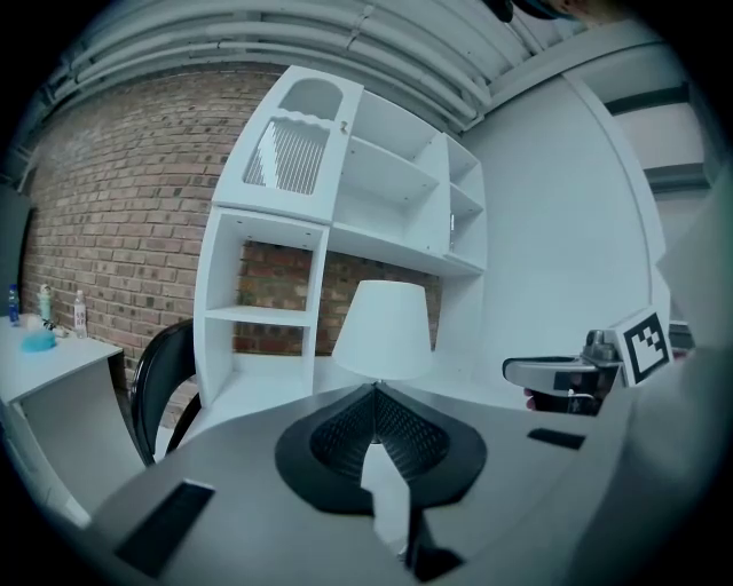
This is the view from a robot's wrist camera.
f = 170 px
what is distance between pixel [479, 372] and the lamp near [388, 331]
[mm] 1021
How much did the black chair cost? Can't tell from the photo
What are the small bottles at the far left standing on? A white desk or table
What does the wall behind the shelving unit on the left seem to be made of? It seems to be made of brick.
